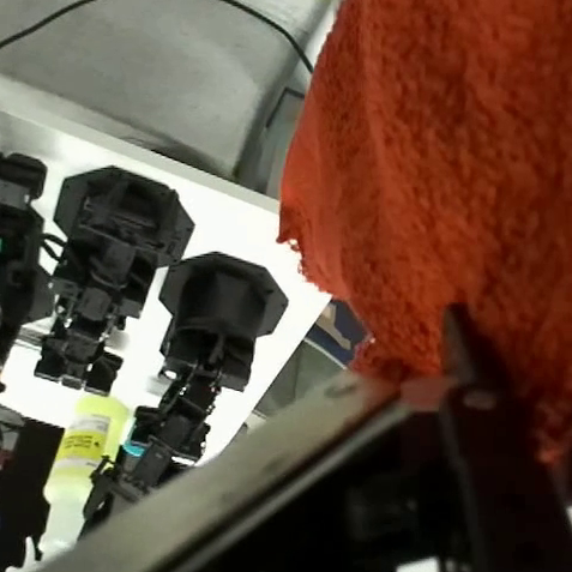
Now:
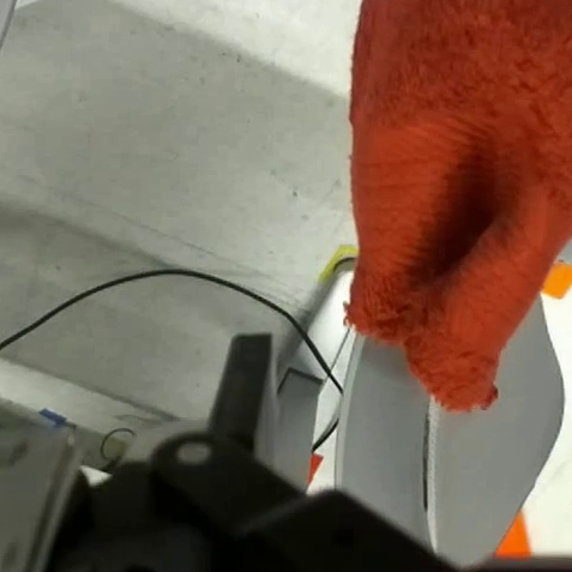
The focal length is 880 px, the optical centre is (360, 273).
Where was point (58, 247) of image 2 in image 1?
out of view
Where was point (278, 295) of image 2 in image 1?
[277, 13]
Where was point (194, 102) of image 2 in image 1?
out of view
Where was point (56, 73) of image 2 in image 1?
out of view
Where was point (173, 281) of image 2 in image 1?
out of view
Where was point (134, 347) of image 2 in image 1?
[133, 65]
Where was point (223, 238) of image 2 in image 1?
out of view
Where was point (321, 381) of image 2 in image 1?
hidden
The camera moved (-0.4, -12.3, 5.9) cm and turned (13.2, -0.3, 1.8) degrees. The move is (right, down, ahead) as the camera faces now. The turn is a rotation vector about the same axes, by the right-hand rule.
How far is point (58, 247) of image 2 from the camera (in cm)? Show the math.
Match in image 1: out of view, so can't triangulate
Estimated depth ≈ 149.2 cm
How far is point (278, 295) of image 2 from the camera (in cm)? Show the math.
Match in image 1: (277, 13)
Lens distortion: small
Without the rotation = (277, 13) rotated by (-13.2, 0.3, -1.8) degrees = (280, 225)
Disparity in y = 225 - 295 = -70 px
Pixels from centre = 225 - 273 = -48 px
Depth = (focal length · move down - pixels from centre · move ahead) / disparity = (880 · (-12.3) - (-48) · 5.9) / (-70) = (-10824 - (-283.2)) / (-70) = -10540.8 / (-70) = 150.6 cm
